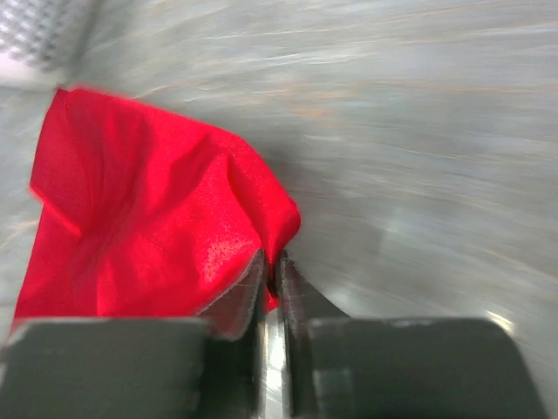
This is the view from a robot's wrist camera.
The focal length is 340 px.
Input: lateral delta fingertips to the red cloth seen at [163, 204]
Answer in a sentence.
Output: It comes to 3.2 inches to the left.
Input: If the gripper moves 6.3 inches in the direction it points, is it still short of the red cloth, or not? (yes/no)
Output: no
